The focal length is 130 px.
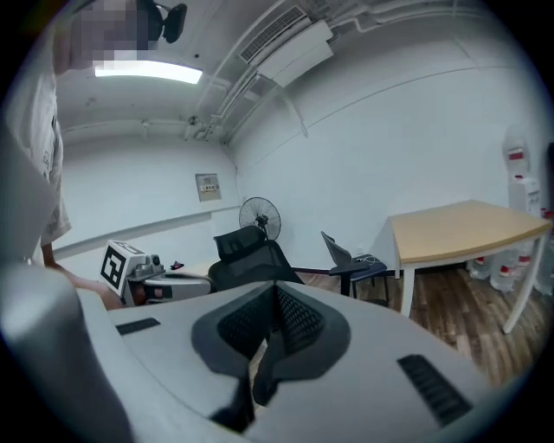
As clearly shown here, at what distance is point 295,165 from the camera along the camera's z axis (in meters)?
1.85

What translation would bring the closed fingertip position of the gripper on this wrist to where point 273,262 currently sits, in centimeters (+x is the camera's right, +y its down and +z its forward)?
(-1.9, 24.1, 71.3)

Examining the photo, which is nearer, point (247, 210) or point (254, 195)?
point (247, 210)

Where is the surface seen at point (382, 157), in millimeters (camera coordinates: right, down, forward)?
(1131, -657, 1114)

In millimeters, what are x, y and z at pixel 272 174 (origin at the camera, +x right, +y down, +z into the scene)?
(-99, -746, 2178)

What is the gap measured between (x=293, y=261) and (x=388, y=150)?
83.97 inches

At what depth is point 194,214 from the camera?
82.92 inches

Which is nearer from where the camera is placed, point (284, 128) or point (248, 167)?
point (284, 128)

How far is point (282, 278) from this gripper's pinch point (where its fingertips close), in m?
0.73

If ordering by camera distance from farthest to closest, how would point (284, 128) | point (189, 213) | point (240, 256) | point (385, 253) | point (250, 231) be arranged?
point (189, 213) → point (284, 128) → point (385, 253) → point (250, 231) → point (240, 256)

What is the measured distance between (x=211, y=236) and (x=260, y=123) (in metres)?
2.34

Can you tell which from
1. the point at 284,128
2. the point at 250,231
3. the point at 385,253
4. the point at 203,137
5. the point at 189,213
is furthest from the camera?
the point at 203,137

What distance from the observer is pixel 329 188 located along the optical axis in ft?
5.27

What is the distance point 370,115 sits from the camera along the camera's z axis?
1053 mm

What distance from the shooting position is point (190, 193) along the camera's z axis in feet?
6.84

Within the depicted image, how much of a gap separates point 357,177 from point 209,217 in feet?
8.24

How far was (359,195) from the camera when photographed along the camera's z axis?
137.7cm

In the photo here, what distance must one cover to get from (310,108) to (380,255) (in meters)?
2.16

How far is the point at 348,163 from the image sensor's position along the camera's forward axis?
4.527ft

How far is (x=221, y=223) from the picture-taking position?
8.218ft

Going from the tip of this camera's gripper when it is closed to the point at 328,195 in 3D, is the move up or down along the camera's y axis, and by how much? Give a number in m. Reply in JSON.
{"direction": "up", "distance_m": 0.348}

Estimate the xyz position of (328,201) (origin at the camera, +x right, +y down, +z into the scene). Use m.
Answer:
(0.668, -0.216, 1.649)

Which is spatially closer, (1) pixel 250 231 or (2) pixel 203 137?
(1) pixel 250 231

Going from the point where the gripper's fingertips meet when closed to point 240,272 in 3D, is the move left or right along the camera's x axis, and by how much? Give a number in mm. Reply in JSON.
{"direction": "left", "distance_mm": 196}

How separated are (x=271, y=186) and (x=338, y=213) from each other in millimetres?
1212

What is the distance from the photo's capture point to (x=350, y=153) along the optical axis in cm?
133.5

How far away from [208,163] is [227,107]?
1154 millimetres
